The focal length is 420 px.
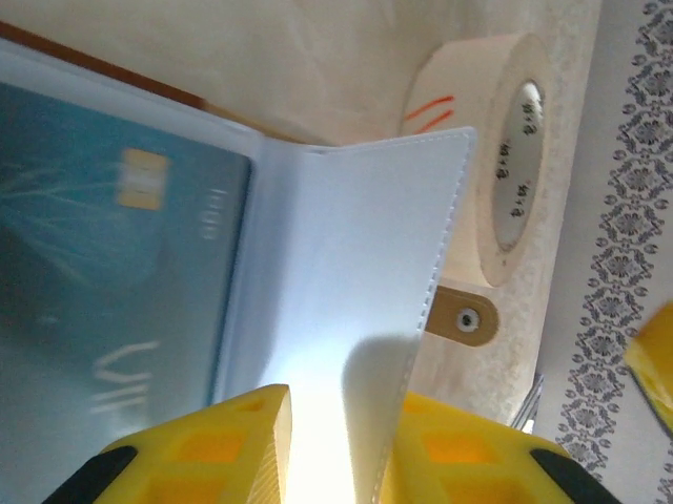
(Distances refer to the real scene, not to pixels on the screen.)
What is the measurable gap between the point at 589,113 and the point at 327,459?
2.082ft

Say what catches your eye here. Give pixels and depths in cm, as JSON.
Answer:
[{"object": "card", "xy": [117, 264], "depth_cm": 7.9}]

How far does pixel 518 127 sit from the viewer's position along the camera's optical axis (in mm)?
222

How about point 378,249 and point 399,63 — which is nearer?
point 378,249

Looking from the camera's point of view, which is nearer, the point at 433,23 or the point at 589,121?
the point at 433,23

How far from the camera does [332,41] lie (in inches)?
5.14

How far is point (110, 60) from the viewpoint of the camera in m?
0.081

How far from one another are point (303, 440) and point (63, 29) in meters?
0.095

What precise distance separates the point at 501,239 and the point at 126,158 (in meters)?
0.186

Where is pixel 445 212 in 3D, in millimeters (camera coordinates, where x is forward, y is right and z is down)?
(71, 20, -7)

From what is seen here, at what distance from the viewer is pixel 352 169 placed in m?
0.090

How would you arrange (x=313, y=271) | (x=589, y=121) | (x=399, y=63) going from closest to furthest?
(x=313, y=271) < (x=399, y=63) < (x=589, y=121)

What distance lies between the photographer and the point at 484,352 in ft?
1.127

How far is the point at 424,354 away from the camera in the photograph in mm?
239

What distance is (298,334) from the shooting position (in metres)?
0.097

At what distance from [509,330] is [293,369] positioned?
0.359 meters

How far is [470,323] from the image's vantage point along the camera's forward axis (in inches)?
6.59

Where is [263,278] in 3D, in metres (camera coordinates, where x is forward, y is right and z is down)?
(0.106, -0.017, 0.006)
